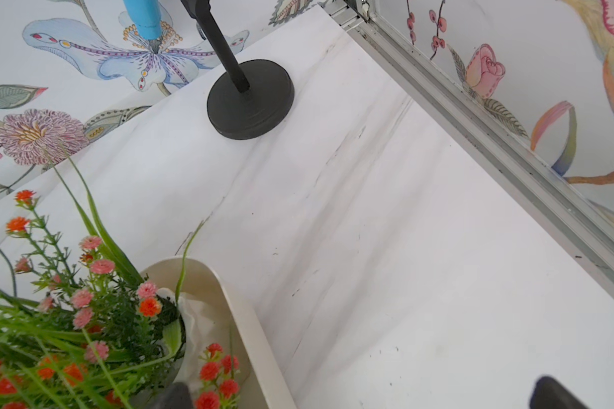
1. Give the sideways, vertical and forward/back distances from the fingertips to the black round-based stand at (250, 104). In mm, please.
131 mm to the left, 18 mm up, 355 mm forward
